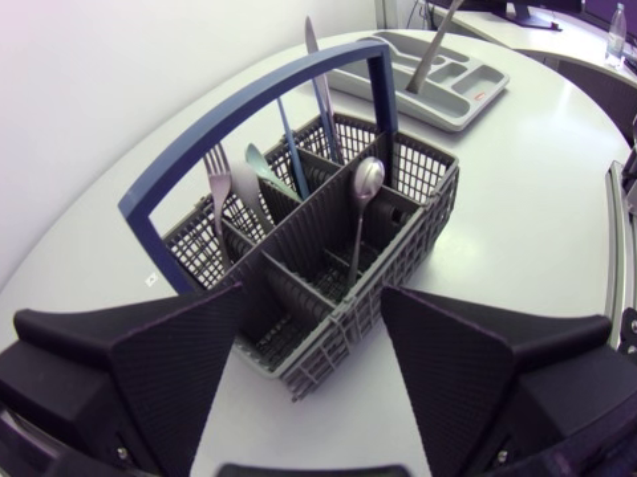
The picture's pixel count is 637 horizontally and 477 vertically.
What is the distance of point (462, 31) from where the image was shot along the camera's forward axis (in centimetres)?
91.2

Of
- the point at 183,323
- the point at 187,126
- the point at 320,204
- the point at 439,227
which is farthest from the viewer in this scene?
the point at 187,126

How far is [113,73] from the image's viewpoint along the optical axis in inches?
18.08

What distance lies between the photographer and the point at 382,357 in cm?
25.7

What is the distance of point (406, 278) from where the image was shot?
0.823ft

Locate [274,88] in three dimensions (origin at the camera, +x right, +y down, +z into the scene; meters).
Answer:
(-0.022, -0.076, 0.137)

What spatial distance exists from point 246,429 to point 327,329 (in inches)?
6.25

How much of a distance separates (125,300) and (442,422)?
0.394 metres

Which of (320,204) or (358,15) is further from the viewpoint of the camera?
(358,15)

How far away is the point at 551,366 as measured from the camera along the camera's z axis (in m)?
0.041

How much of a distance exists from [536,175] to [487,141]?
9.9 cm

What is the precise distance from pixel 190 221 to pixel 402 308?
198 millimetres

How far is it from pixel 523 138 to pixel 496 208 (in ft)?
0.616

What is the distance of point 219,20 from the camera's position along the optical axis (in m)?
0.593

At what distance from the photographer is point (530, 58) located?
59.6cm

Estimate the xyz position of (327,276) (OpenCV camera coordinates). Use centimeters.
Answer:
(0.8, 3.7, 28.8)

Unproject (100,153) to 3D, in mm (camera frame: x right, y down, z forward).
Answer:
(-486, -181, 521)

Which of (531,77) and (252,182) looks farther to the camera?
(531,77)

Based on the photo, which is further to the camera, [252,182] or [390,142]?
[390,142]

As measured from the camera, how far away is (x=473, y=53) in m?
0.618

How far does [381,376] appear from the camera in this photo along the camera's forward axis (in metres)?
0.246

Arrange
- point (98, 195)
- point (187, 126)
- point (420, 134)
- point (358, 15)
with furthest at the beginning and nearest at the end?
point (358, 15) → point (187, 126) → point (98, 195) → point (420, 134)

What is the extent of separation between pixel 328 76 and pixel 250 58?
1.191ft
